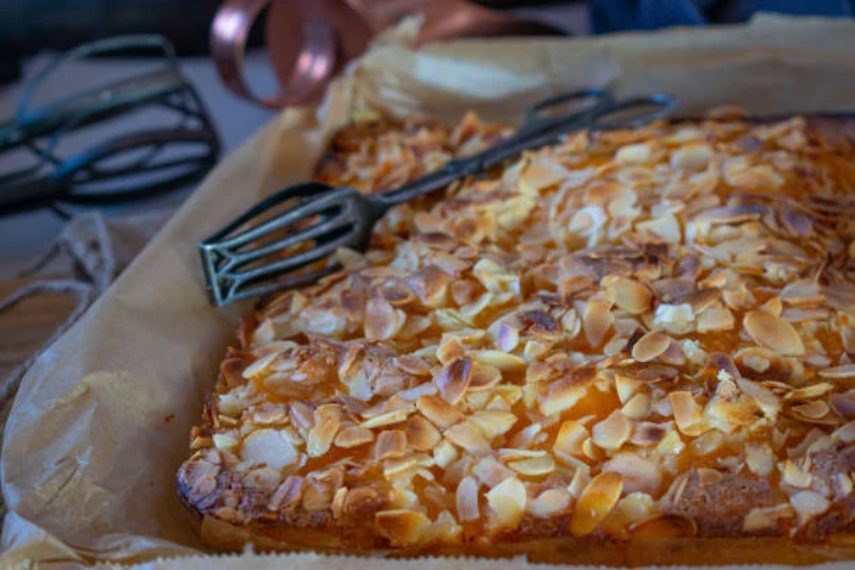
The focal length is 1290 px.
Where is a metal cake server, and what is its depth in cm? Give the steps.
Position in the image: (358, 211)
Opposite edges: (207, 274), (660, 94)
Size in the image = √((660 − 207)² + (274 − 94)²) = 487 px
Physical size ≈ 18.5 cm
Depth = focal length × physical size ÷ size in the image = 1290 × 18.5 ÷ 487 = 49.0 cm
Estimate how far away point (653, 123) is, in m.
0.549
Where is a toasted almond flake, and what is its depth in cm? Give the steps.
Position in the image: (595, 503)
Opposite edges: (574, 535), (616, 474)
Size in the image = √((616 − 574)² + (535 − 474)²) = 74 px
Physical size ≈ 2.2 cm
Depth = focal length × physical size ÷ size in the image = 1290 × 2.2 ÷ 74 = 38.4 cm
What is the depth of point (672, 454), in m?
0.385
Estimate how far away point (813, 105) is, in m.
0.578
